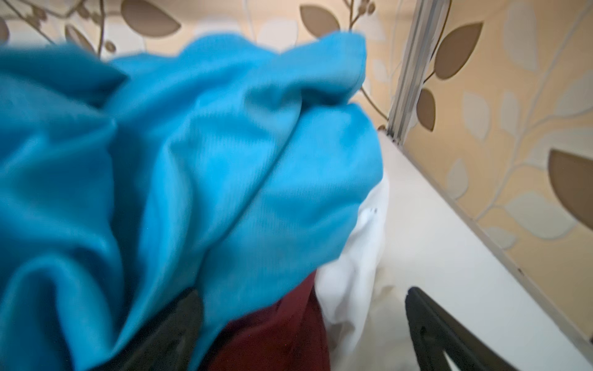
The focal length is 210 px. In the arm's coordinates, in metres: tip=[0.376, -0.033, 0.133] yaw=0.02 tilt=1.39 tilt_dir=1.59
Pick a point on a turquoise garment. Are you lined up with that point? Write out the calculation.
Turquoise garment: pixel (192, 161)
Where the gripper would land if it went straight down: below the image
Gap right in the image: about -0.045 m
Gap up in the image: about 0.033 m
Image right, in the arm's axes = (cos(yaw), sin(yaw)) = (cos(0.02), sin(0.02)) = (1.000, 0.020)
Image up, in the arm's axes = (-sin(yaw), cos(yaw)) = (-0.020, 1.000)
Move = gap right * image right + gap up * image up = -0.045 * (1.000, 0.020) + 0.033 * (-0.020, 1.000) = (-0.046, 0.032) m
Target = tip + move = (0.376, -0.033) + (-0.046, 0.032) = (0.330, -0.001) m
Distance to move = sqrt((-0.046)^2 + 0.032^2) = 0.056 m
Lined up (within 0.02 m)? 0.056 >= 0.02, so no
